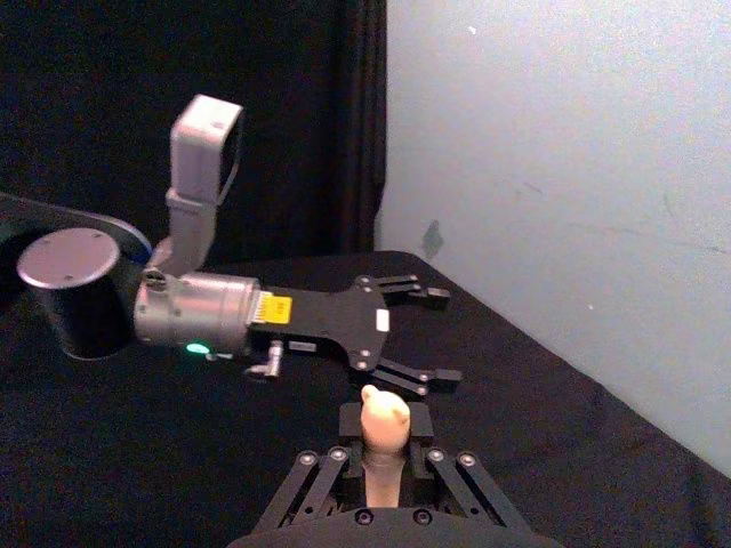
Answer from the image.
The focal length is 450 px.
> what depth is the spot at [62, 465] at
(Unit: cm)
35.6 cm.
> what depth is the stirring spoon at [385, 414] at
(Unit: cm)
14.3 cm.
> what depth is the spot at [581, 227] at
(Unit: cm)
49.2 cm.
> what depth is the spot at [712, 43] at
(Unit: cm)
35.6 cm.
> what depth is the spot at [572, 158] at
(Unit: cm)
49.3 cm.
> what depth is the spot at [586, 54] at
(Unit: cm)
46.1 cm.
